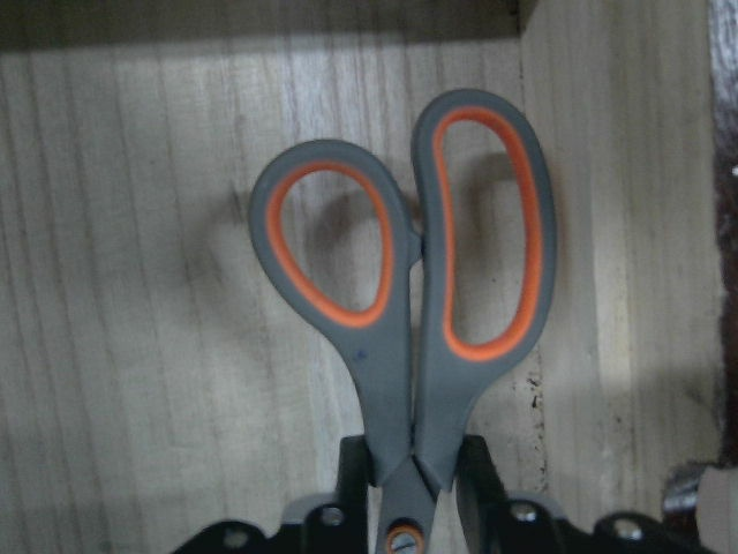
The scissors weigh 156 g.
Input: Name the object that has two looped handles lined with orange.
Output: A pair of scissors
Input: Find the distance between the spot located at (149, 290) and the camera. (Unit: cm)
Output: 16.3 cm
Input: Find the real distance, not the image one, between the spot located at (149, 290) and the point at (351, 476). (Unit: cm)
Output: 8.3 cm
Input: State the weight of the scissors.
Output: The scissors weigh 156 g.
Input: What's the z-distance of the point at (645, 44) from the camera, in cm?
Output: 11.9 cm
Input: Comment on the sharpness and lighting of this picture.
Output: The picture is slightly soft and grainy, with dim, uneven lighting.
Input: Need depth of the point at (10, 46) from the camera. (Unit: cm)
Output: 15.3 cm
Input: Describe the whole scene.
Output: A pair of scissors with grey and orange handles is seen from above against a pale wooden surface. Black gripper fingers with metal screws reach in from the bottom edge, on either side of the scissors. A dark, glossy strip runs along the right edge.
